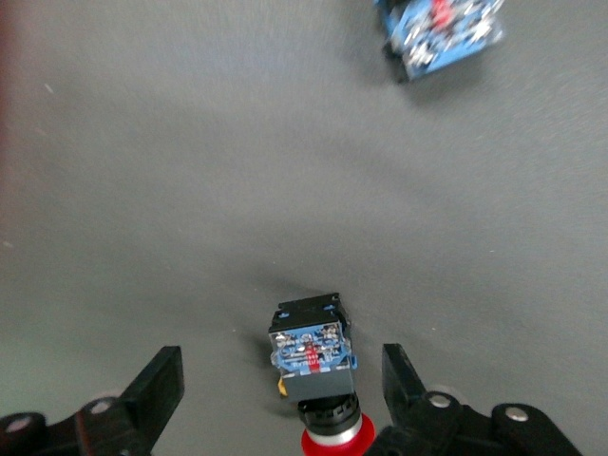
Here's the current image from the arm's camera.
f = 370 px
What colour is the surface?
The surface is grey.
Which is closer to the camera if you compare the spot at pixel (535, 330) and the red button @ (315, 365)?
the red button @ (315, 365)
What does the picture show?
A gripper's black fingers sit on either side of a push-button switch on a plain grey surface, with a similar blue and black component partly in view at the top.
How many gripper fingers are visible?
Two gripper fingers are visible.
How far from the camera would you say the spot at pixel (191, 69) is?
approx. 157 millimeters
